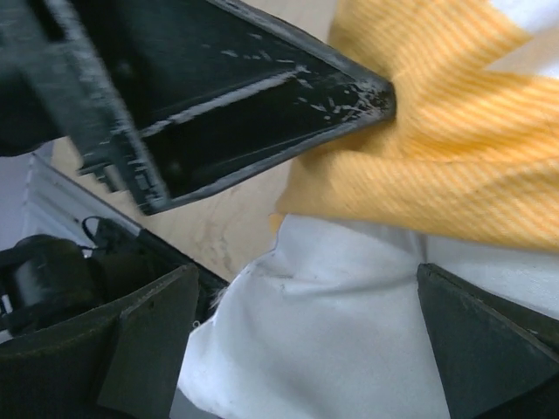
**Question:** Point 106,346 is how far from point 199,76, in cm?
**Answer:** approximately 7.7 cm

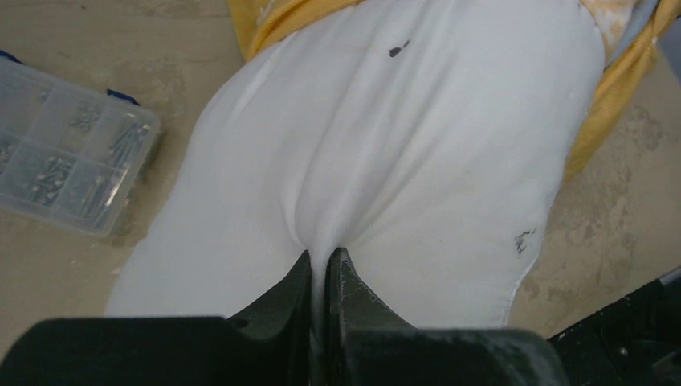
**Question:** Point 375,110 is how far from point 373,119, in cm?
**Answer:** approximately 0.5 cm

